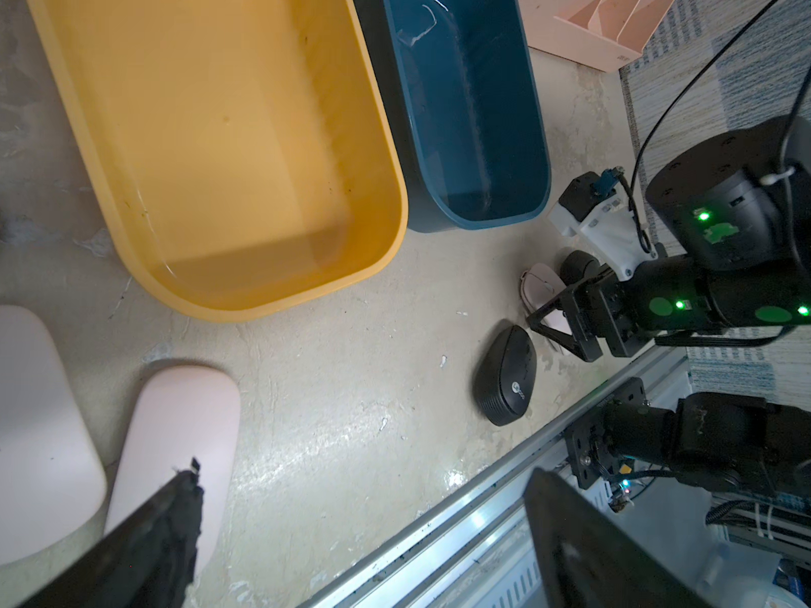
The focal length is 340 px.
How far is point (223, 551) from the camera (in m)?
0.210
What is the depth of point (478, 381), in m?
0.328
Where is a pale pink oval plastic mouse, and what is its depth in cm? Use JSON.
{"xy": [186, 412], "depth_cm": 19.7}
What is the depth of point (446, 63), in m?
0.348
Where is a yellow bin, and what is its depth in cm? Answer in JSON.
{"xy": [223, 104], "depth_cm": 22.8}
